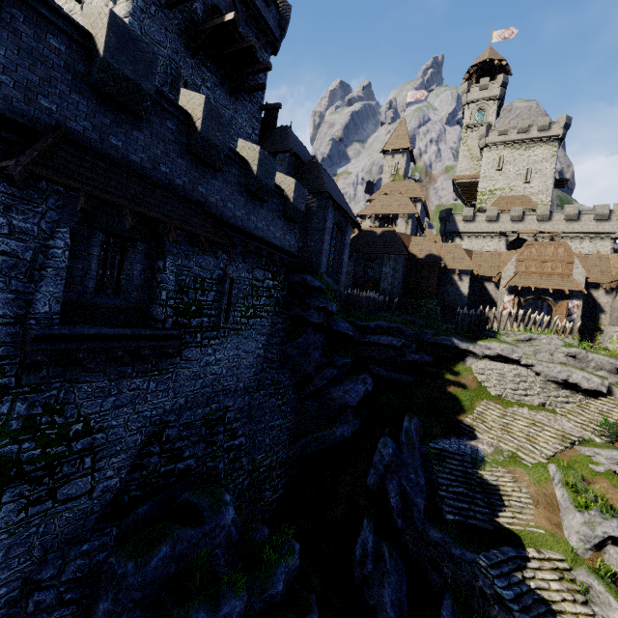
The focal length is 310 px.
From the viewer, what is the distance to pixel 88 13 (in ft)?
25.0

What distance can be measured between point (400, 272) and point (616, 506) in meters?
20.6

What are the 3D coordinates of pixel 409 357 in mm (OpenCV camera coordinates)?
(7225, 3492, 22125)

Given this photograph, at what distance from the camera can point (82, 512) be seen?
8.91 metres

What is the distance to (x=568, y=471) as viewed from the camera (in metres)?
15.4

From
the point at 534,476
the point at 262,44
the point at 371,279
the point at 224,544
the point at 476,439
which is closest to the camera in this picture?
the point at 224,544

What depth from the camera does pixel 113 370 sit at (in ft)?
29.5

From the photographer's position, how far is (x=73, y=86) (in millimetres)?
7211

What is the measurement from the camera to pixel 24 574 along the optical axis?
7.82 m

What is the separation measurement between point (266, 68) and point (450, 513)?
2580cm

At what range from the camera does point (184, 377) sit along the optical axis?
38.3 feet

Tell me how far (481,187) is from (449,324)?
33149 mm

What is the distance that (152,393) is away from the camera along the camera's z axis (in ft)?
34.4

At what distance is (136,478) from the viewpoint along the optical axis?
10227 mm

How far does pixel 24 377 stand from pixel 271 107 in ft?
70.9

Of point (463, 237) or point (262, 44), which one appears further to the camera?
point (463, 237)

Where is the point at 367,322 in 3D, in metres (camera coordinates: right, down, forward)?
(4.06, 0.91, 21.48)

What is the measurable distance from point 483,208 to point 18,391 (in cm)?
5790

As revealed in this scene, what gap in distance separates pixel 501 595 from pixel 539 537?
3824 millimetres

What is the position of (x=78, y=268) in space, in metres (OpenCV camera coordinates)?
(-6.29, -1.09, 8.44)

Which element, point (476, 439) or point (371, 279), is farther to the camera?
point (371, 279)

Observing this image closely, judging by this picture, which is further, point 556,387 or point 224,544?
point 556,387

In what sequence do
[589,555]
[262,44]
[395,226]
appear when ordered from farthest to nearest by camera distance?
[395,226] → [262,44] → [589,555]
